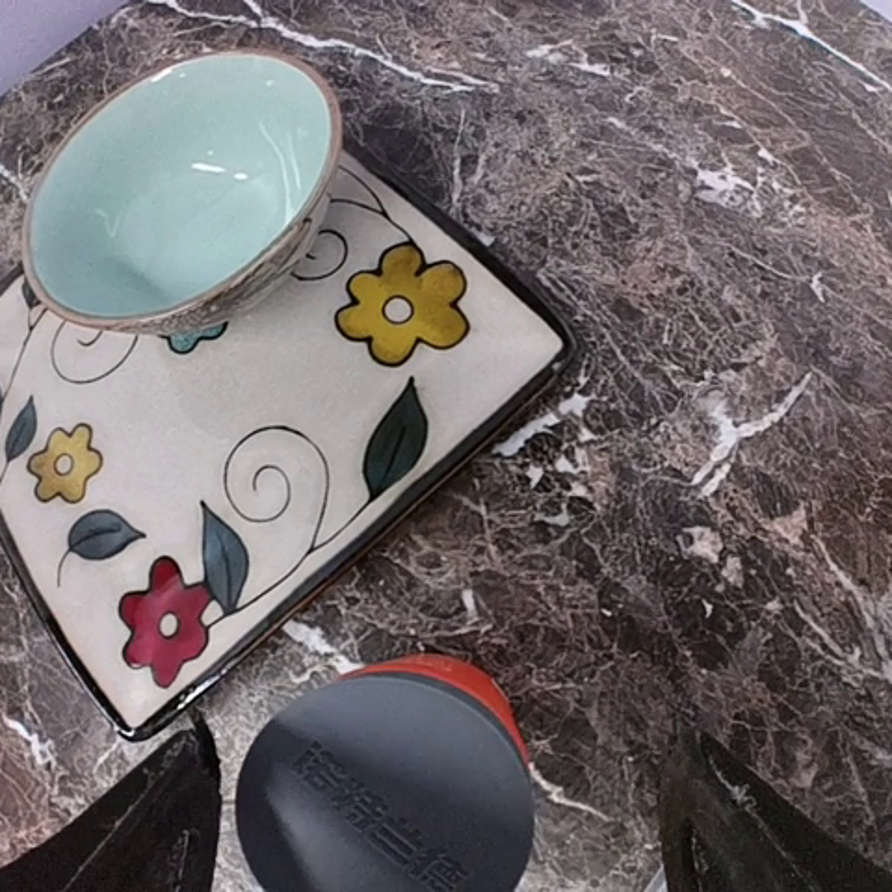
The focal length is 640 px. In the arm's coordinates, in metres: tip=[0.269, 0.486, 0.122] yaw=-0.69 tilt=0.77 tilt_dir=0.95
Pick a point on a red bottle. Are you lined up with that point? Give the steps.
Red bottle: at (383, 790)
Spot straight below the gripper: (438, 770)
Offset right in the picture: about -0.009 m
Offset up in the picture: about -0.003 m
Picture right, in the arm's axes = (cos(yaw), sin(yaw)) = (cos(-0.69), sin(-0.69)) = (0.771, -0.637)
Picture up, in the arm's axes = (-sin(yaw), cos(yaw)) = (0.637, 0.771)
Move = offset right * picture right + offset up * picture up = -0.009 * (0.771, -0.637) + (-0.003) * (0.637, 0.771) = (-0.009, 0.003) m
New position = tip + move = (0.269, 0.486) + (-0.009, 0.003) = (0.260, 0.489) m
Length of the move = sqrt((-0.009)^2 + 0.003^2) = 0.009 m
Lined up (within 0.02 m)? 0.009 < 0.02, so yes
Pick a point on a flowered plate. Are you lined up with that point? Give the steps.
Flowered plate: at (324, 430)
Spot straight below the gripper: (438, 770)
Offset right in the picture: about -0.046 m
Offset up in the picture: about 0.095 m
Picture right, in the arm's axes = (cos(yaw), sin(yaw)) = (cos(-0.69), sin(-0.69)) = (0.771, -0.637)
Picture up, in the arm's axes = (-sin(yaw), cos(yaw)) = (0.637, 0.771)
Move = offset right * picture right + offset up * picture up = -0.046 * (0.771, -0.637) + 0.095 * (0.637, 0.771) = (0.025, 0.103) m
New position = tip + move = (0.269, 0.486) + (0.025, 0.103) = (0.294, 0.589) m
Length of the move = sqrt(0.025^2 + 0.103^2) = 0.106 m
Lined up (within 0.02 m)? 0.106 >= 0.02, so no
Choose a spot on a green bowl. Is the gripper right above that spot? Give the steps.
Green bowl: at (173, 188)
Spot straight below the gripper: (438, 770)
Offset right in the picture: about -0.107 m
Offset up in the picture: about 0.186 m
Picture right, in the arm's axes = (cos(yaw), sin(yaw)) = (cos(-0.69), sin(-0.69)) = (0.771, -0.637)
Picture up, in the arm's axes = (-sin(yaw), cos(yaw)) = (0.637, 0.771)
Move = offset right * picture right + offset up * picture up = -0.107 * (0.771, -0.637) + 0.186 * (0.637, 0.771) = (0.036, 0.212) m
New position = tip + move = (0.269, 0.486) + (0.036, 0.212) = (0.305, 0.698) m
Length of the move = sqrt(0.036^2 + 0.212^2) = 0.215 m
Lined up (within 0.02 m)? 0.215 >= 0.02, so no
